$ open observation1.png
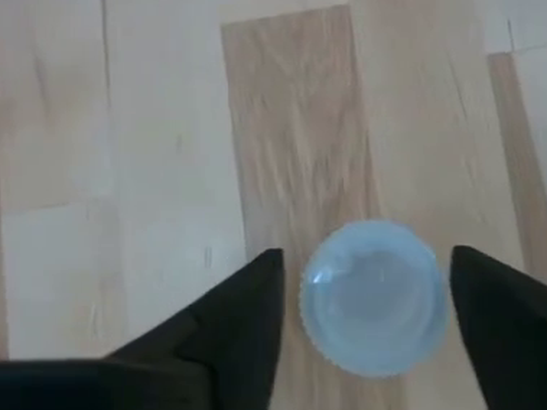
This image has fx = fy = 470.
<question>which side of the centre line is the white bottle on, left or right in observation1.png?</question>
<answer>right</answer>
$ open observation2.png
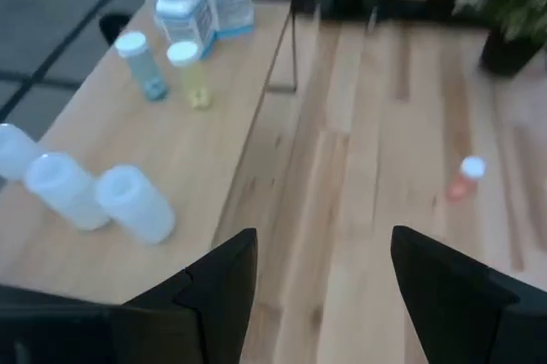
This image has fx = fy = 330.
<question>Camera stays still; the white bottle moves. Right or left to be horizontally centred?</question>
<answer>right</answer>
